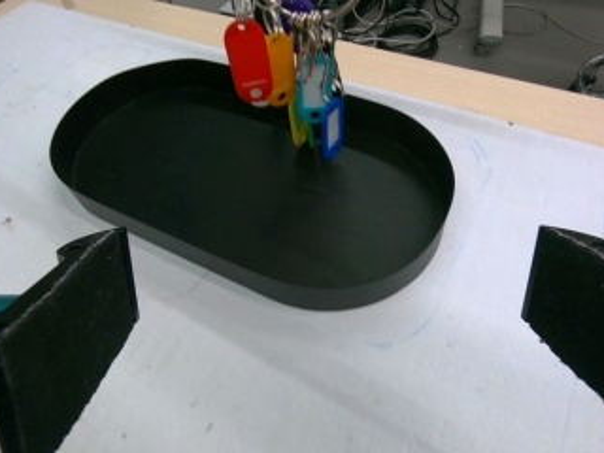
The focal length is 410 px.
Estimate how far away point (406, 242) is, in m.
0.255
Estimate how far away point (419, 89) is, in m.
0.367
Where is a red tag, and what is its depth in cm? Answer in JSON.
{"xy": [244, 34], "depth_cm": 21.9}
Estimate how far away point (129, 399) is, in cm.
22.0
